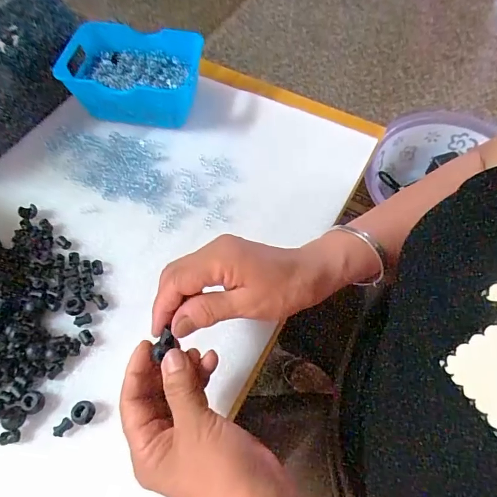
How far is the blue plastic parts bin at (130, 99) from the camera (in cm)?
47.1
